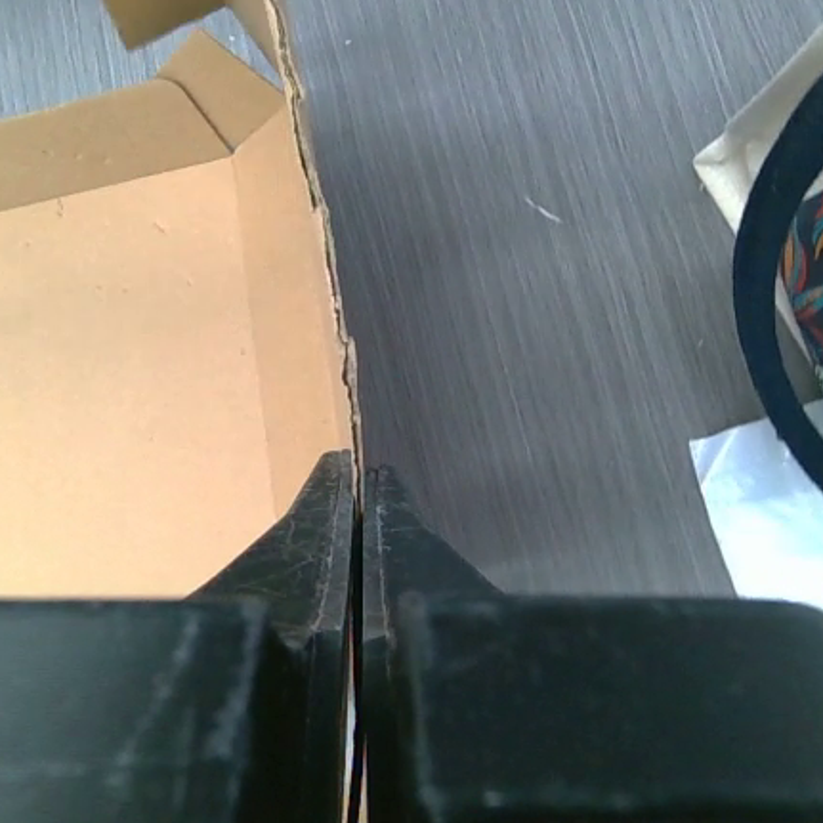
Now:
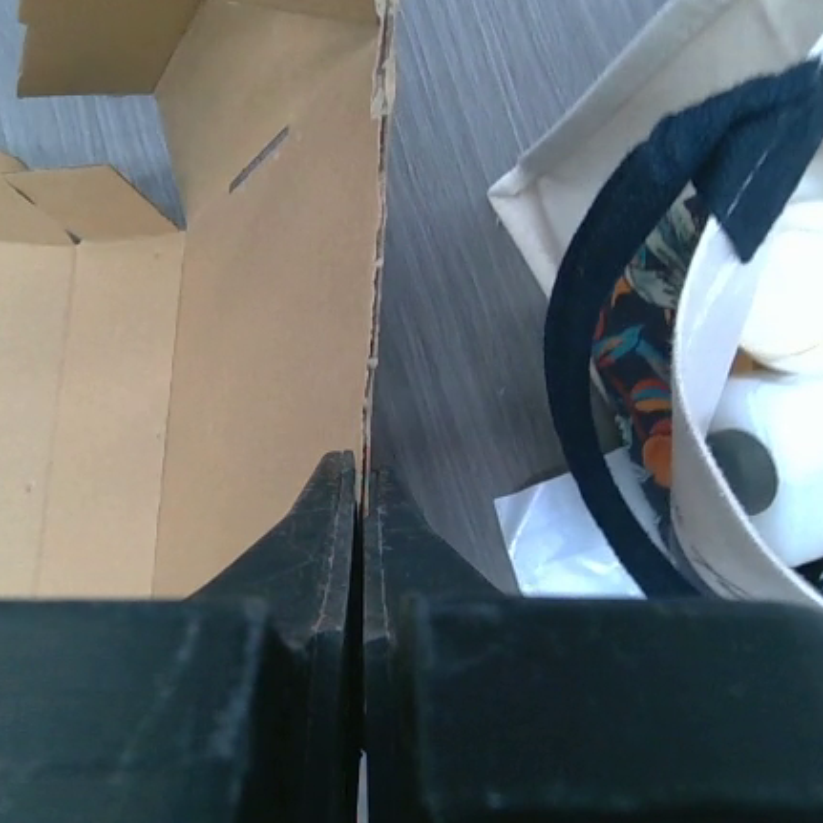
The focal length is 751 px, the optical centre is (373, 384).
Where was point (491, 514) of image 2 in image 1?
[686, 455]
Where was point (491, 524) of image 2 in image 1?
[686, 464]
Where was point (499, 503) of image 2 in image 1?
[694, 445]
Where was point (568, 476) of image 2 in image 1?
[764, 421]
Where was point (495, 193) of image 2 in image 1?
[700, 161]
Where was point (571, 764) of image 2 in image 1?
on the gripper
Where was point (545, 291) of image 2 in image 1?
hidden
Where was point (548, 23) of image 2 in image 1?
[760, 0]
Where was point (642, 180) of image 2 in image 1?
out of view
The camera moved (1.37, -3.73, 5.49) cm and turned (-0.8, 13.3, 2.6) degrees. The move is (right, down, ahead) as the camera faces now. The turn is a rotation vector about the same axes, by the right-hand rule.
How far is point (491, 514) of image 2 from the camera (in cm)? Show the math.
In image 1: (686, 455)
Lens distortion: small
Corrected for the turn = (686, 455) rotated by (0.8, -13.3, -2.6) degrees = (499, 431)
Disparity in y = 431 - 514 = -83 px
Pixels from centre = 431 - 384 = 47 px
Depth = (focal length · move down - pixels from centre · move ahead) / disparity = (751 · (-3.73) - 47 · 5.49) / (-83) = (-2801.23 - 258.03) / (-83) = -3059.26 / (-83) = 36.9 cm
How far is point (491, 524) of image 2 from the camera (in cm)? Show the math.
In image 1: (686, 464)
Lens distortion: small
Corrected for the turn = (686, 464) rotated by (0.8, -13.3, -2.6) degrees = (499, 439)
Disparity in y = 439 - 524 = -85 px
Pixels from centre = 439 - 384 = 55 px
Depth = (focal length · move down - pixels from centre · move ahead) / disparity = (751 · (-3.73) - 55 · 5.49) / (-85) = (-2801.23 - 301.95) / (-85) = -3103.18 / (-85) = 36.5 cm
